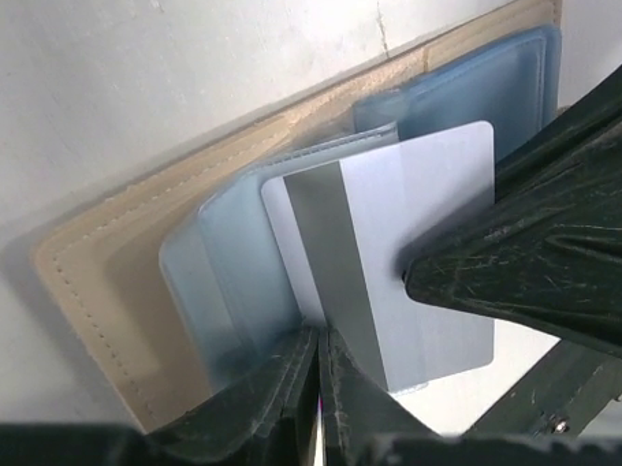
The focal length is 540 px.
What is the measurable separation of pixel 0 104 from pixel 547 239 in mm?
110

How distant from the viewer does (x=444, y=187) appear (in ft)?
0.42

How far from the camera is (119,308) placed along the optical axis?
0.371 ft

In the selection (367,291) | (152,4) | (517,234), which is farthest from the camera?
(367,291)

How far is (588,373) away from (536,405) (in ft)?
0.17

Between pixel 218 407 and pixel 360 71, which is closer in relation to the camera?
pixel 218 407

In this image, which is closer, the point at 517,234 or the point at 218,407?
the point at 218,407

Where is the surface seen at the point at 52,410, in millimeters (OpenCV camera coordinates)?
(-56, 38, 114)

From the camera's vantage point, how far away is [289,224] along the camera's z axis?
128 mm

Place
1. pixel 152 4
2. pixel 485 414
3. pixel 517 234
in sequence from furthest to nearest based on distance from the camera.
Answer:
1. pixel 485 414
2. pixel 517 234
3. pixel 152 4

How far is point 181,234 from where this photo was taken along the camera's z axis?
11.1cm

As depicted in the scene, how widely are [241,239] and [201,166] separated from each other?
0.061ft

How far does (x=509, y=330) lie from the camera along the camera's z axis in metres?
0.23

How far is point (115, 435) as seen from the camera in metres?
0.04

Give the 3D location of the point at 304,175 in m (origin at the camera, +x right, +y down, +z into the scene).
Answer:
(-0.001, -0.013, 0.122)

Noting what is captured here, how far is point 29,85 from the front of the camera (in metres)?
0.09

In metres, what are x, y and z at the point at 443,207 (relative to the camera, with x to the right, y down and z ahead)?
(0.032, -0.006, 0.130)

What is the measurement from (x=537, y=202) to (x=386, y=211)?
34mm

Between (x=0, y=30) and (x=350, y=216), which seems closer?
(x=0, y=30)

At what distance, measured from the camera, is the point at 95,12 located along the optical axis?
93 mm

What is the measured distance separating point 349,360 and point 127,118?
2.51 inches

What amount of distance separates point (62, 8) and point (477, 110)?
10.6 cm

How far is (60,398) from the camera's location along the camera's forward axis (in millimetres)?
114
